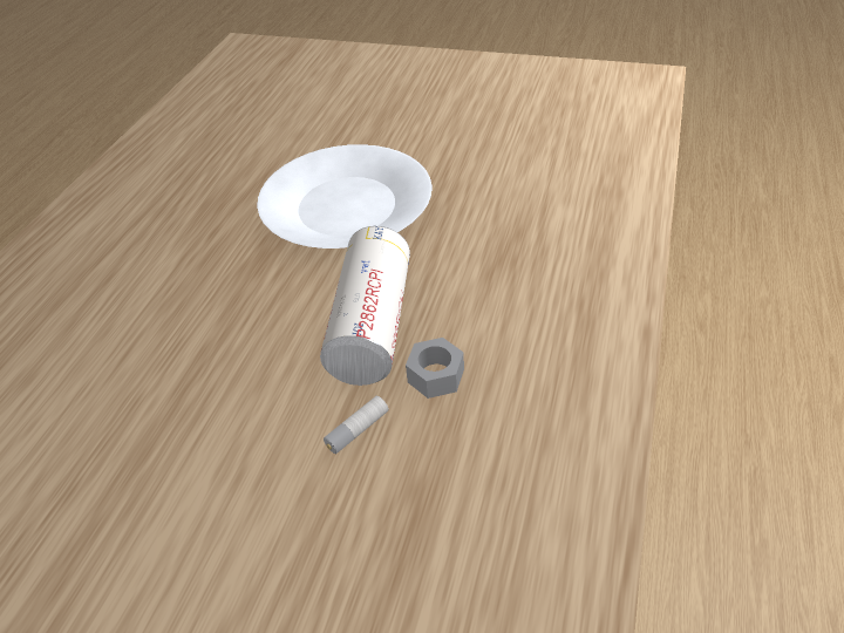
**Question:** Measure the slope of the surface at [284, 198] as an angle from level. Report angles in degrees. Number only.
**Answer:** 24

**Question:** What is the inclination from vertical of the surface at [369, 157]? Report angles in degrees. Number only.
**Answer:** 67

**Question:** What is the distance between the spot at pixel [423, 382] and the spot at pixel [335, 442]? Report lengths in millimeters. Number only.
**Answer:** 77

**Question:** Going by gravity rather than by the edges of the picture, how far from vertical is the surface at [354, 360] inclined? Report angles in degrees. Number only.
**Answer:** 0

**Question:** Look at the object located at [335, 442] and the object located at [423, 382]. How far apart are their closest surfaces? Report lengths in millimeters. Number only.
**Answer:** 30

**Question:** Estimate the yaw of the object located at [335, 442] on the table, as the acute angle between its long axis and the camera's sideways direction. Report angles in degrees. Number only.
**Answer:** 45

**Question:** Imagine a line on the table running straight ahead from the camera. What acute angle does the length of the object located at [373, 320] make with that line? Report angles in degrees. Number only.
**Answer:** 9

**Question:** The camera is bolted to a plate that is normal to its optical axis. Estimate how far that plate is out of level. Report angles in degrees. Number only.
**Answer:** 45

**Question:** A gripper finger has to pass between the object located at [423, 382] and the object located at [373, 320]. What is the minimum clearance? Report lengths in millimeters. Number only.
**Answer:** 10

